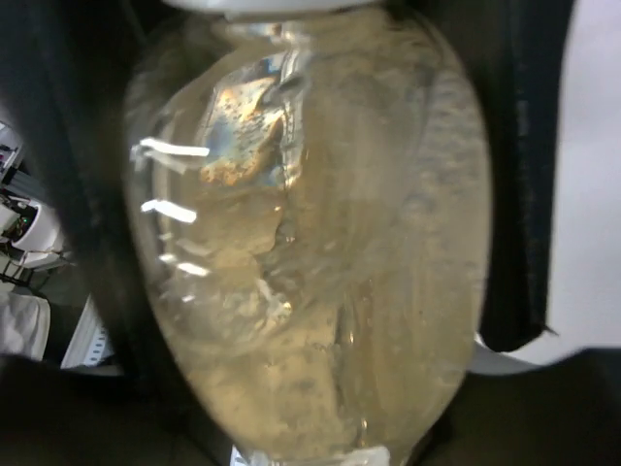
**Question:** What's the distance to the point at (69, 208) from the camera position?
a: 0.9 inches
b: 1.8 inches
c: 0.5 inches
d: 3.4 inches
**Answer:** b

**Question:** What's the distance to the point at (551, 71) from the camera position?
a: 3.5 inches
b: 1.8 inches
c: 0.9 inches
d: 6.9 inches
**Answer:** b

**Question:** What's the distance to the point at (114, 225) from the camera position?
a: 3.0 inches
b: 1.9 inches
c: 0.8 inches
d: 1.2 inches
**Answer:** b

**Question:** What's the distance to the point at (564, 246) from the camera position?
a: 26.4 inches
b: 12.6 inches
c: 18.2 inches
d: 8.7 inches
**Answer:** b

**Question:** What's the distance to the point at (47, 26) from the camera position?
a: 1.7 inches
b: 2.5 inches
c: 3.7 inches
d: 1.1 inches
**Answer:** a

